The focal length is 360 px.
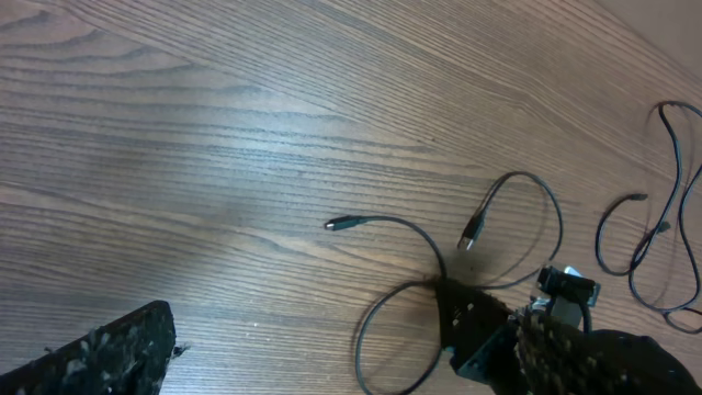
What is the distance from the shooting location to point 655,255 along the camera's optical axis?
0.576m

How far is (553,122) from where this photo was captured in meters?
0.452

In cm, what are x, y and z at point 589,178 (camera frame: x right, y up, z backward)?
(33.0, 2.7, -49.1)

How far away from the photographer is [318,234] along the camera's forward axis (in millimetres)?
338

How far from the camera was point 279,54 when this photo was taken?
308 mm

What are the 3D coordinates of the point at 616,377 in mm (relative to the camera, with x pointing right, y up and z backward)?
(47, -32, -62)

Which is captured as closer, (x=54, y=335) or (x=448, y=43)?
(x=54, y=335)

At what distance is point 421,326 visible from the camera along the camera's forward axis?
1.304ft

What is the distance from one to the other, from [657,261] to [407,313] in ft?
1.580

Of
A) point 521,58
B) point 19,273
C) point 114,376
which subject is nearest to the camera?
point 114,376

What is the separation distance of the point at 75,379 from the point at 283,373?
0.307 meters

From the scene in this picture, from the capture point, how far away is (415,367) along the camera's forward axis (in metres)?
0.399

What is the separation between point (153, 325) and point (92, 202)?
0.760ft

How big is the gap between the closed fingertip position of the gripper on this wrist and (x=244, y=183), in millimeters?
235

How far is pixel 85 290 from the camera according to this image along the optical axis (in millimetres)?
267

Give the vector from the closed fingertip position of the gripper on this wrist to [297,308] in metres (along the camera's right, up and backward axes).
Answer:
(-0.050, -0.071, -0.242)

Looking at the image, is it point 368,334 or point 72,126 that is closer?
point 72,126

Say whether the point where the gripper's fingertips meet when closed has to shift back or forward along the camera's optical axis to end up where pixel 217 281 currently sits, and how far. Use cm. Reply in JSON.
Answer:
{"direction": "forward", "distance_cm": 21.0}

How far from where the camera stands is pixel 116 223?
271 millimetres

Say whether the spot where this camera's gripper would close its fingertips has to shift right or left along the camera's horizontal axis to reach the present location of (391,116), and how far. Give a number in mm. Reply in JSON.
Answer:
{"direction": "right", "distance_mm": 40}

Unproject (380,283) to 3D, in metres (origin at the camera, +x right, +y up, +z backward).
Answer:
(0.029, -0.089, -0.370)

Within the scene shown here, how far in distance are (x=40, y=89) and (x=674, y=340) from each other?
932mm

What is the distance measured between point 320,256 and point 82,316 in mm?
192

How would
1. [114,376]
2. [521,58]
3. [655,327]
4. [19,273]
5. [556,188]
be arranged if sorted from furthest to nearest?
[655,327]
[556,188]
[521,58]
[19,273]
[114,376]

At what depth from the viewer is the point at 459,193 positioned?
0.401 meters

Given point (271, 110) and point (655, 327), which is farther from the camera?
point (655, 327)

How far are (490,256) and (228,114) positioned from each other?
1.089 ft
